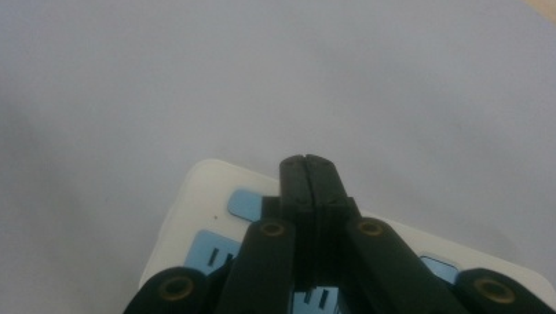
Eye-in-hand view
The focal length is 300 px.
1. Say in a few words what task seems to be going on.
Possibly approaching a white and blue object
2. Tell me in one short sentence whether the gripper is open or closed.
The gripper is closed, with its fingertips together.
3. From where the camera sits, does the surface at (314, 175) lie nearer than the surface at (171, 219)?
Yes
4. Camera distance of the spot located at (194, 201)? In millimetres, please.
About 132mm
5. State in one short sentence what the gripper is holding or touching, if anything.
The gripper doesn't appear to be holding anything, and it isn't clear whether it is touching the object below.
